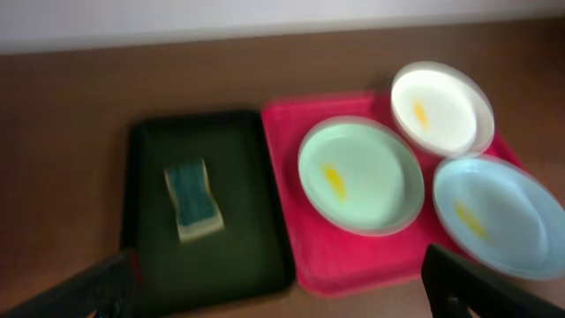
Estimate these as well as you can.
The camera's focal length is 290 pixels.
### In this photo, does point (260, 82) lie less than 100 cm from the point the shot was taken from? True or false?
True.

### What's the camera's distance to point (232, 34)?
60 cm.

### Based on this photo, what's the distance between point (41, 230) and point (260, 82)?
39 cm.

